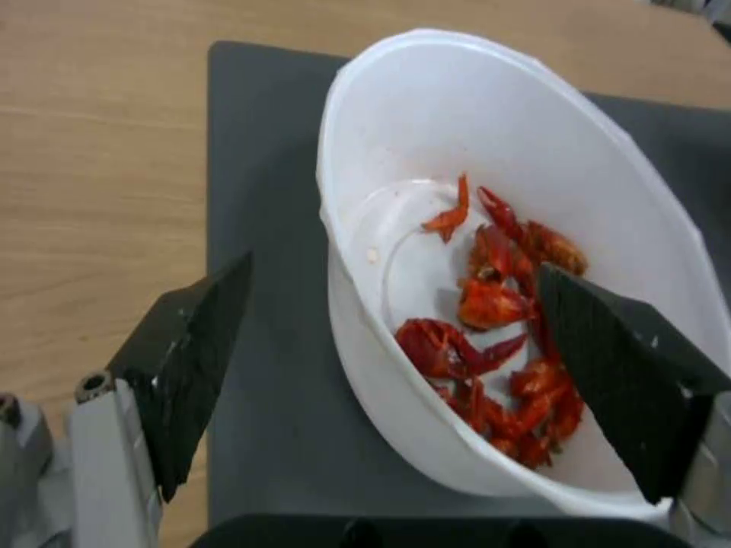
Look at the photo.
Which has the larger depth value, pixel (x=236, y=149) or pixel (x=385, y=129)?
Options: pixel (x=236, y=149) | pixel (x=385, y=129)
pixel (x=236, y=149)
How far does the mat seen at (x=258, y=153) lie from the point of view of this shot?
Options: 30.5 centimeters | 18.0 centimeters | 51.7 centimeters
30.5 centimeters
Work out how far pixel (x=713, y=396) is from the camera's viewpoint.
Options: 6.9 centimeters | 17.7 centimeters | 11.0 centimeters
6.9 centimeters
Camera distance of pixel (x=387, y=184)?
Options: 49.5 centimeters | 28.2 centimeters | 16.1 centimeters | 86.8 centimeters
28.2 centimeters
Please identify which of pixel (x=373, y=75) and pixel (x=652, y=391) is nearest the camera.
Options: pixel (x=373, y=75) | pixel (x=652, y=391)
pixel (x=652, y=391)
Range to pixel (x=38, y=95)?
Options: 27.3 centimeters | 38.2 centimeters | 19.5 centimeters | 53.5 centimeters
27.3 centimeters
